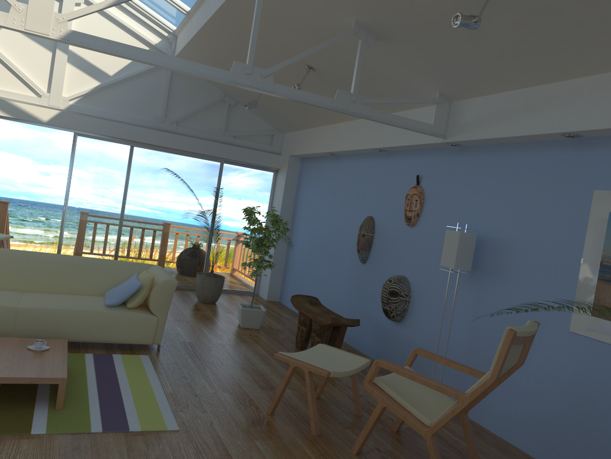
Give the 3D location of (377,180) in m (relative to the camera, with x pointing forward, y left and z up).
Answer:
(5.91, -0.81, 0.55)

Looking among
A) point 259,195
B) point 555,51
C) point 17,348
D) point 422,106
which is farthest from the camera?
point 259,195

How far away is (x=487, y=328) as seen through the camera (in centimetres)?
415

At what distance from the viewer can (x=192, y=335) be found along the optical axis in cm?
535

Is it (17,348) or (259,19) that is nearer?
(17,348)

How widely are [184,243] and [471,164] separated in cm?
458

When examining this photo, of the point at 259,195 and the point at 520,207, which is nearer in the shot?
the point at 520,207

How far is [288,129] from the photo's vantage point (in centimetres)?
786

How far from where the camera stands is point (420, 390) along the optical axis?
342 cm

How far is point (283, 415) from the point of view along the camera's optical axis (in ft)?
12.0

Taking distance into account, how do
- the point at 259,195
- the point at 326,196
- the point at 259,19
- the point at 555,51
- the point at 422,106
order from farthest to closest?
the point at 259,195, the point at 326,196, the point at 422,106, the point at 259,19, the point at 555,51

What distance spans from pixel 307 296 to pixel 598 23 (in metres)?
3.82

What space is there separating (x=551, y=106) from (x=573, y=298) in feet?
4.28

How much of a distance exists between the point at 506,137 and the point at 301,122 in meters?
3.72

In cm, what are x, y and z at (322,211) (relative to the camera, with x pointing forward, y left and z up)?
(708, -23, 24)

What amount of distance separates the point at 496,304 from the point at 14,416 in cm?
335

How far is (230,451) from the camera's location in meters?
3.02

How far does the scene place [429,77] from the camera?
4.40 m

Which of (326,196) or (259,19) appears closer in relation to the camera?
(259,19)

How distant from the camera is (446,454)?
3.45 meters

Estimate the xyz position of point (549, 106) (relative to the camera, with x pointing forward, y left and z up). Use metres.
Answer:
(3.63, -1.67, 0.85)

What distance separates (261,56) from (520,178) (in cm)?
313

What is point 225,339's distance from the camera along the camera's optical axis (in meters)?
5.41
